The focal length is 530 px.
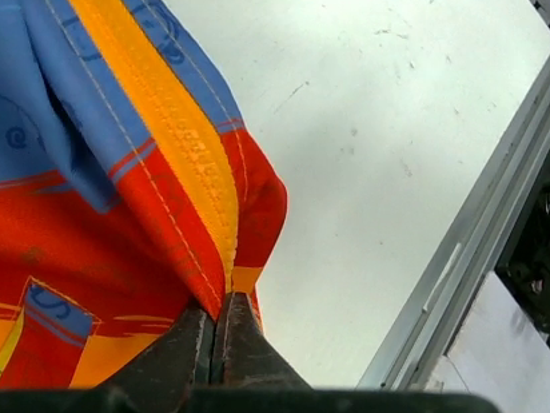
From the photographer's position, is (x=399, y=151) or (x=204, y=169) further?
(x=399, y=151)

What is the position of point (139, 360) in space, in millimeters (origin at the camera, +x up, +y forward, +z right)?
(-28, 92, -24)

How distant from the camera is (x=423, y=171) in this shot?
0.414 metres

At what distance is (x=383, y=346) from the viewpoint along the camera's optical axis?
342 millimetres

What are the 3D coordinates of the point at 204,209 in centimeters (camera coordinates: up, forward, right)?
(-0.1, 13.1, -1.8)

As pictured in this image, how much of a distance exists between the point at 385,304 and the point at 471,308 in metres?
0.085

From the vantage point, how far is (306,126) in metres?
0.360

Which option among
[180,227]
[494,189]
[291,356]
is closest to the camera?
[180,227]

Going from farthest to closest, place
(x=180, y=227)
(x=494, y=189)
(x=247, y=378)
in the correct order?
(x=494, y=189)
(x=180, y=227)
(x=247, y=378)

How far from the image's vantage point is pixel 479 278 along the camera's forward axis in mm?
411

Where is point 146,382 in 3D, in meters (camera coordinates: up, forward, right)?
(-0.028, 0.080, -0.021)

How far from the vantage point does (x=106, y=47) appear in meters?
0.138

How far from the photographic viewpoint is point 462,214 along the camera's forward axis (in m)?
0.426

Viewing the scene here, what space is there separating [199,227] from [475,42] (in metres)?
0.457

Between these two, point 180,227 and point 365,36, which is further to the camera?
point 365,36

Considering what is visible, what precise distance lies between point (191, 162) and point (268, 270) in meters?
0.185

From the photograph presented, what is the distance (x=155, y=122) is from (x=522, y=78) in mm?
496

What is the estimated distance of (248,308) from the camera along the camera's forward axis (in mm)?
127

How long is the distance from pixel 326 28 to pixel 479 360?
269mm

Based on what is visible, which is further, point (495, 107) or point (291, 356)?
point (495, 107)

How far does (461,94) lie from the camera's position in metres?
0.469

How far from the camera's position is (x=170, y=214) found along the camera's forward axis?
12.6cm

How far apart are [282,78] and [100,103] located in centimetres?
24.2
